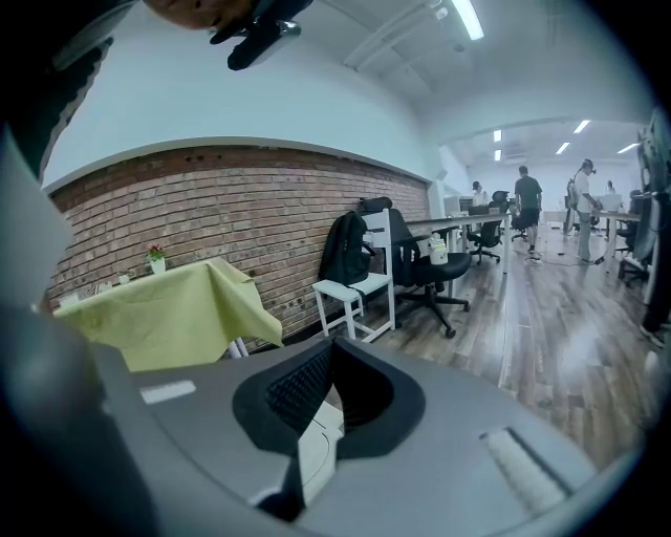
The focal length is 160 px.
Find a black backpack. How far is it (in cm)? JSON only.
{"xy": [346, 265], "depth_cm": 98.3}
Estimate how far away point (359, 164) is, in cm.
142.5
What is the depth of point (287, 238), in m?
1.049
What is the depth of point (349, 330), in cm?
84.5
